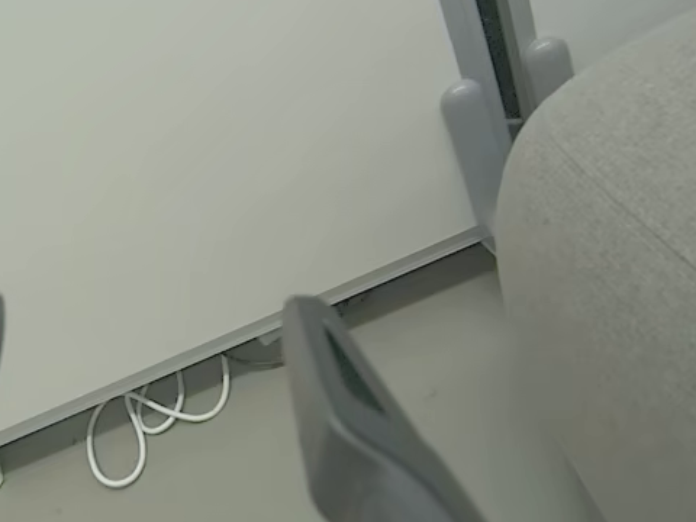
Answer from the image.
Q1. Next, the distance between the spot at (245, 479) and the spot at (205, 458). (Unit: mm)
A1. Roughly 61 mm in a straight line.

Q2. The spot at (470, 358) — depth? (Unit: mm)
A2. Around 770 mm.

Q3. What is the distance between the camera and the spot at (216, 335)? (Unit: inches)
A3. Looks like 30.8 in.

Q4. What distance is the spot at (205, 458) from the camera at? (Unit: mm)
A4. The spot at (205, 458) sits about 757 mm away.

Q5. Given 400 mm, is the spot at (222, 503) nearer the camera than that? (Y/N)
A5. N.

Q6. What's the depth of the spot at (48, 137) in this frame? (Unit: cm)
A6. It's about 61.1 cm away.

